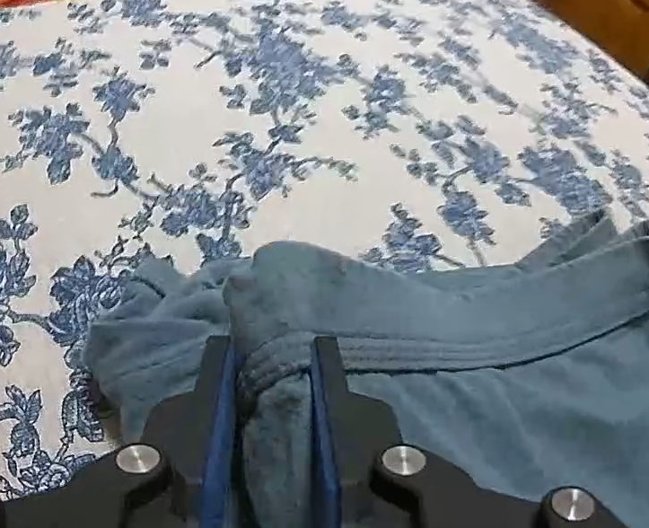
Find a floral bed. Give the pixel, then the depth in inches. (376, 83), 11.8 in
